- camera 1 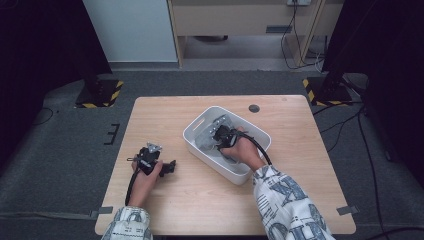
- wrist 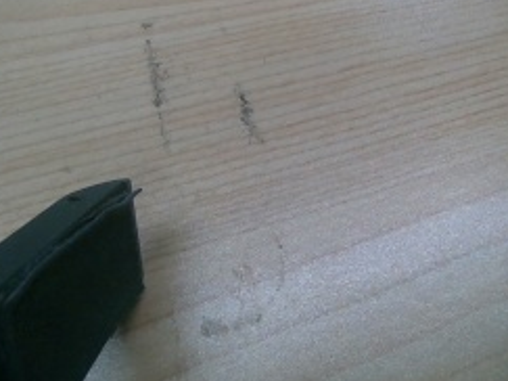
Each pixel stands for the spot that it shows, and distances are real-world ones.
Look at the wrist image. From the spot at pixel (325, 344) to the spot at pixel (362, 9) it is 9.1 cm.
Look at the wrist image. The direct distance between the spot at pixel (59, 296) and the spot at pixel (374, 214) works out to 6.4 cm.
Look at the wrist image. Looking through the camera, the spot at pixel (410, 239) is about 9.8 cm away.
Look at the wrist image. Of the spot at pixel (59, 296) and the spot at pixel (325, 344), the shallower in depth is the spot at pixel (59, 296).
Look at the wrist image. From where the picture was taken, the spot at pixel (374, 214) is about 10.1 cm away.
